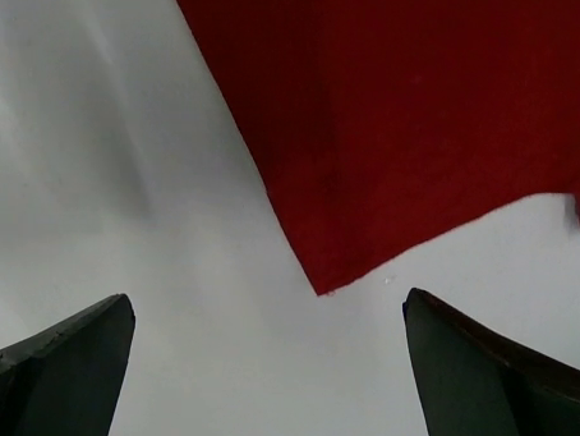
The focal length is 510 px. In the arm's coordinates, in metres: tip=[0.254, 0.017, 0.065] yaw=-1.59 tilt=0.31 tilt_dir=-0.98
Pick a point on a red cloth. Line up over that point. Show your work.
Red cloth: pixel (418, 79)
Spot straight below the gripper: (239, 214)
Offset right in the image ≈ 0.059 m
Offset up in the image ≈ 0.045 m
Image right, in the arm's axes = (cos(yaw), sin(yaw)) = (cos(-1.59), sin(-1.59)) = (-0.019, -1.000)
Image up, in the arm's axes = (-sin(yaw), cos(yaw)) = (1.000, -0.019)
Move = offset right × image right + offset up × image up = 0.059 × (-0.019, -1.000) + 0.045 × (1.000, -0.019) = (0.044, -0.060) m
Target = tip + move = (0.254, 0.017) + (0.044, -0.060) = (0.298, -0.043) m
Length of the move = √(0.044² + (-0.060)²) = 0.074 m
Lined up already (within 0.02 m)? 0.074 ≥ 0.02, so no
